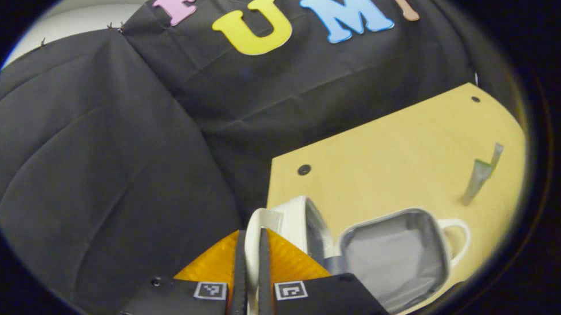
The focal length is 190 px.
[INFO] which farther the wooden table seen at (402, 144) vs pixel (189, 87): pixel (189, 87)
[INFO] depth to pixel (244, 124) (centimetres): 105.8
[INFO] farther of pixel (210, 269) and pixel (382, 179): pixel (382, 179)
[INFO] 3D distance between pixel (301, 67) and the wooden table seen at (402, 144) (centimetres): 61.6
